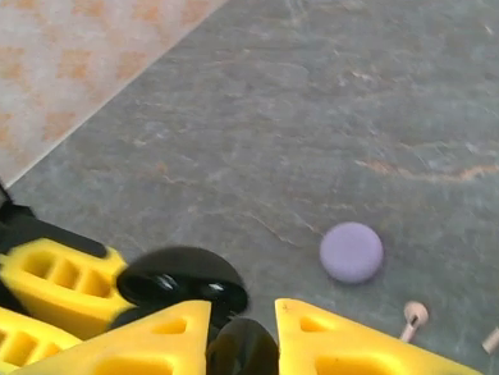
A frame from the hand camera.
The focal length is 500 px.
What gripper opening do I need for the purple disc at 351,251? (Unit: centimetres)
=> about 4.8 centimetres
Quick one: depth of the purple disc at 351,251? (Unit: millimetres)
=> about 390 millimetres
